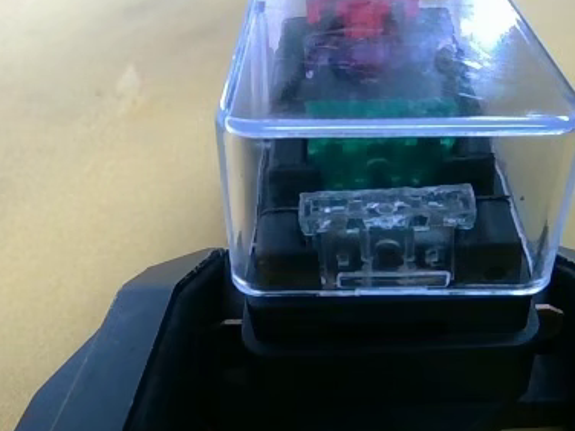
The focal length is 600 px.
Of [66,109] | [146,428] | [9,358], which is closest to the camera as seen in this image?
[146,428]

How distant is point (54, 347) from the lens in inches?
4.20

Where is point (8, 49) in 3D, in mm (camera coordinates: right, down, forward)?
(-90, -54, 200)

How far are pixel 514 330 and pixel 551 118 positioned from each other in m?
0.027

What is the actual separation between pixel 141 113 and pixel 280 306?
10.3 centimetres

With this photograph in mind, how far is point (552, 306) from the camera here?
8.4cm

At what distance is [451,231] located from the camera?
7.3 centimetres

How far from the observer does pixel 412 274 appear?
73 millimetres

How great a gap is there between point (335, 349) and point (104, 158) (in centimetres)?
9.3

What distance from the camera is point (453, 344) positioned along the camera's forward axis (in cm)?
7.5

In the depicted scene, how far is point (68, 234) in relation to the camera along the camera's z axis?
0.421 feet

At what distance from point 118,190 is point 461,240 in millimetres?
88

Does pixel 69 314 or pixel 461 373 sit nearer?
pixel 461 373

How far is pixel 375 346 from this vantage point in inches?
2.99

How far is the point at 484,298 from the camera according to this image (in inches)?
2.86

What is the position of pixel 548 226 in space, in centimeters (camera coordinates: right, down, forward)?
(3.1, 0.1, 7.1)

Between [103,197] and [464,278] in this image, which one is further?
[103,197]

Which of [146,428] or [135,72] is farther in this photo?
[135,72]

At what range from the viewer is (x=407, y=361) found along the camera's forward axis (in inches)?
3.00

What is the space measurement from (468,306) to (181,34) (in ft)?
0.494

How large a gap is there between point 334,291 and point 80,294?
0.061 metres

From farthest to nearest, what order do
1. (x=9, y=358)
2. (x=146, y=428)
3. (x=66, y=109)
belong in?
(x=66, y=109) > (x=9, y=358) > (x=146, y=428)

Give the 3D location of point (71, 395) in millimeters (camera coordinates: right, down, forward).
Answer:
(-22, 18, 63)
